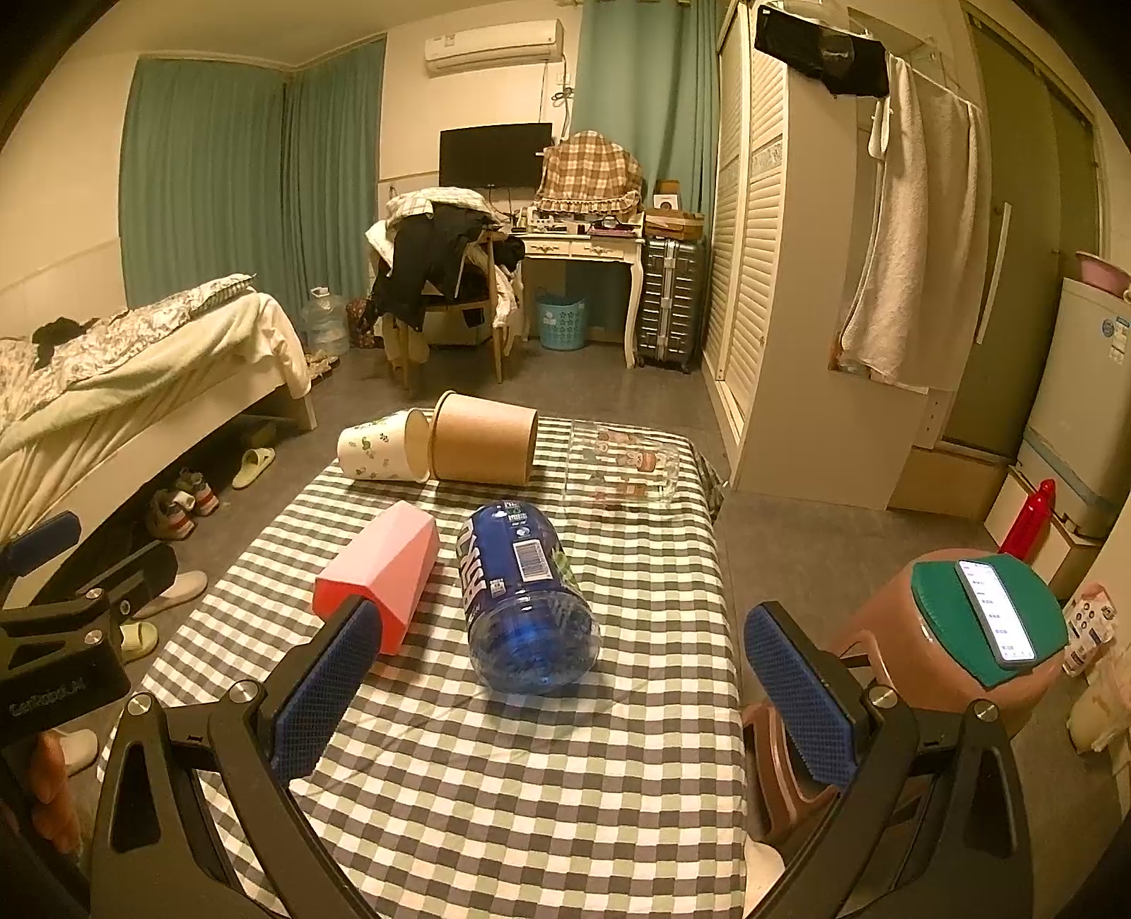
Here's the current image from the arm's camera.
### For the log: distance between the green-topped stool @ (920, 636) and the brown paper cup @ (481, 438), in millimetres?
477 mm

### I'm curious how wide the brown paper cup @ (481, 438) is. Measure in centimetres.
9.1 cm

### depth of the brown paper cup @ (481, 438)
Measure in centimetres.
37.2 cm

